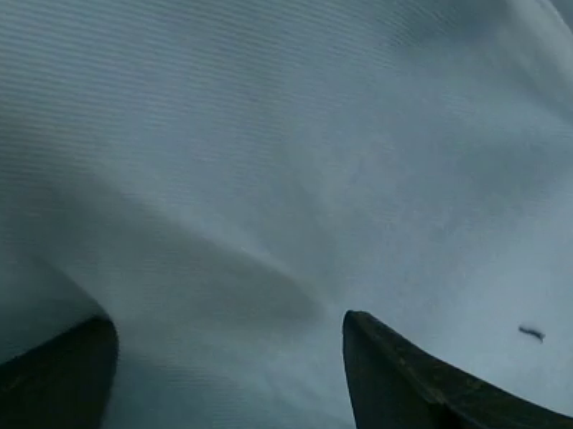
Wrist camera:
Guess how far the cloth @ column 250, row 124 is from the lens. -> Approximately 13.7 cm.
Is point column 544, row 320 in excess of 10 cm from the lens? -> Yes.
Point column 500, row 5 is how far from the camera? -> Approximately 16.0 cm.
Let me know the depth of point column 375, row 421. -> Approximately 11.4 cm.
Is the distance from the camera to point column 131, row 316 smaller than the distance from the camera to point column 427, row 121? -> Yes.
